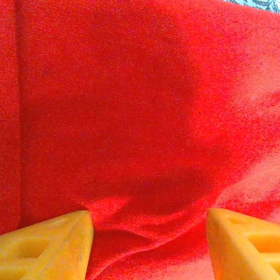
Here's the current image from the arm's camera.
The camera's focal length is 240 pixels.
Work out how far the shirt @ (141, 106) is from the camera's viewpoint. Say it as you would aloud.

Nine centimetres

Looking at the wrist camera feed, what's the up/down separation between the shirt @ (141, 106) and the gripper's pointing line? Say it as you would aloud.

Four centimetres up

